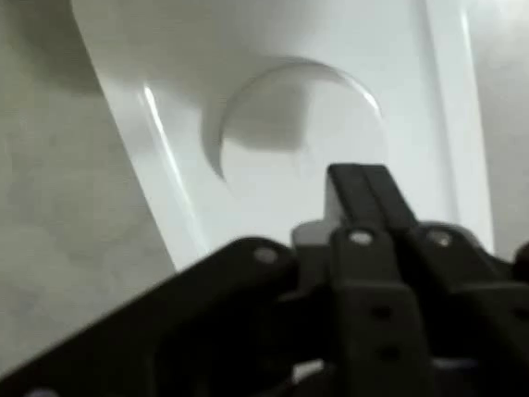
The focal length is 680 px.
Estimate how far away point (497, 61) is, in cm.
37.1
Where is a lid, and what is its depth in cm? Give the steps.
Position in the image: (251, 1)
Opposite edges: (103, 90), (469, 39)
Size in pixels = √((469 - 103)² + (90 - 39)²) = 370 px
True size ≈ 10.2 cm
Distance = focal length × true size / size in pixels = 680 × 10.2 / 370 = 18.7 cm
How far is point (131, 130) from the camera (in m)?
0.20
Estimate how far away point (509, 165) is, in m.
0.40
